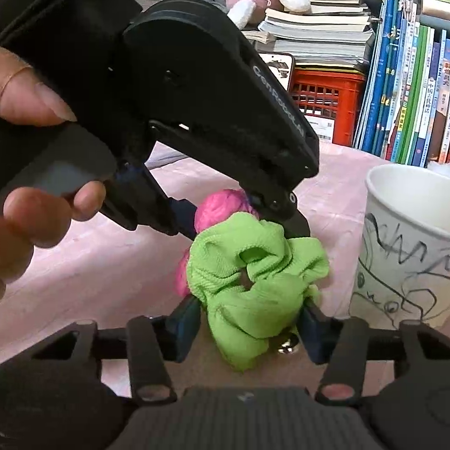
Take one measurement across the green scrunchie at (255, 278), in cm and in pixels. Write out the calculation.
Actual size: about 5.8 cm
Edge pixels: (203, 230), (294, 322)
Size in pixels = sqrt((294 - 203)^2 + (322 - 230)^2) = 129 px
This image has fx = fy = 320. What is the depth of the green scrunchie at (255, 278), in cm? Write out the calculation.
Distance = focal length * actual size / size in pixels = 320 * 5.8 / 129 = 14.4 cm
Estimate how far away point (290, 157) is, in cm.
11.7
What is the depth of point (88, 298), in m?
0.180
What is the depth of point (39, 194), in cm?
8.1
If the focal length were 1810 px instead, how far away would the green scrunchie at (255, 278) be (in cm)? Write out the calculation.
Distance = focal length * actual size / size in pixels = 1810 * 5.8 / 129 = 81.4 cm
